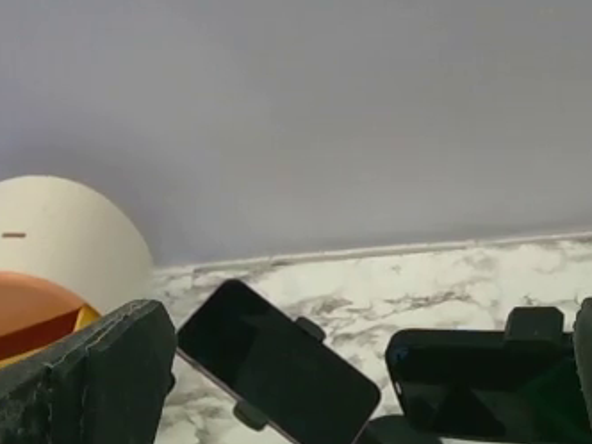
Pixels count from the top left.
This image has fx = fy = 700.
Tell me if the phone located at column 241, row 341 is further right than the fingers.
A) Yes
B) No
B)
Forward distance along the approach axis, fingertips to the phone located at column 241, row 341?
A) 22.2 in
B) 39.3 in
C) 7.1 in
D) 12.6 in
C)
